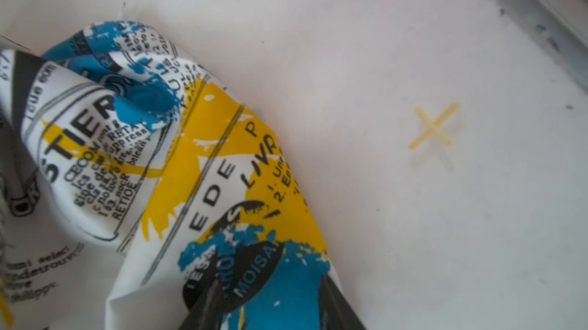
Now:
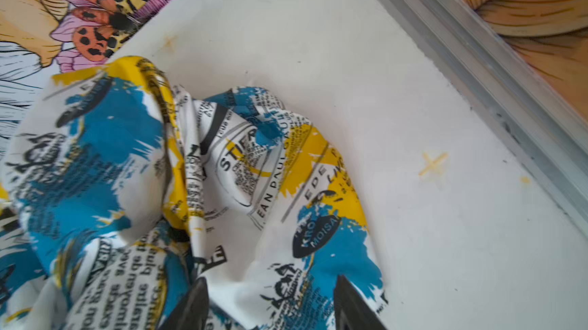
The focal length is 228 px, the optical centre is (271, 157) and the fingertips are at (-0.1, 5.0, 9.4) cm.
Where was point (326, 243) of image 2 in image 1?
[262, 288]
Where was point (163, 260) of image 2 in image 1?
out of view
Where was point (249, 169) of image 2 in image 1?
[114, 170]
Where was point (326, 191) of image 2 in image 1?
[245, 204]
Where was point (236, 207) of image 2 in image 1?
[93, 242]
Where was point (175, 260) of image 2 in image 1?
out of view
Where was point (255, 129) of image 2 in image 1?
[110, 96]
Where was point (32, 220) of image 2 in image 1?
out of view
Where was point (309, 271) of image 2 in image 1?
out of view
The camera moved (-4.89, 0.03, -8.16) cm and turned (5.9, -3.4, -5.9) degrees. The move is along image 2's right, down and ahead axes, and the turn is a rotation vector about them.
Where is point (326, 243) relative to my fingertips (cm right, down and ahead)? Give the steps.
Same point in image 1: (262, 288)
Lens distortion: small
Corrected for the turn = (262, 288) rotated by (-5.9, 3.4, 5.9) degrees = (260, 320)
Disparity in y = 320 - 243 = 77 px
Pixels from centre = 320 - 157 = 163 px
Depth = (focal length · move down - pixels from centre · move ahead) / disparity = (228 · 0.03 - 163 · (-8.16)) / 77 = (6.84 - (-1330.08)) / 77 = 1336.92 / 77 = 17.4 cm
Right of the camera ≈ 4.2 cm
Down from the camera ≈ 6.1 cm
Offset = (right, down, depth) - fingertips = (4.2, 6.1, 17.4) - (-0.1, 5.0, 9.4) = (4.3, 1.1, 8.0) cm
Would the fingertips close on that exact spot? no
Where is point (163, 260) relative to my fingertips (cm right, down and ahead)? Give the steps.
Same point in image 1: out of view, so can't triangulate
Depth ≈ 14.0 cm
Right of the camera ≈ -6.6 cm
Down from the camera ≈ 5.9 cm
Offset = (right, down, depth) - fingertips = (-6.6, 5.9, 14.0) - (-0.1, 5.0, 9.4) = (-6.5, 0.9, 4.6) cm
Would the fingertips close on that exact spot? no
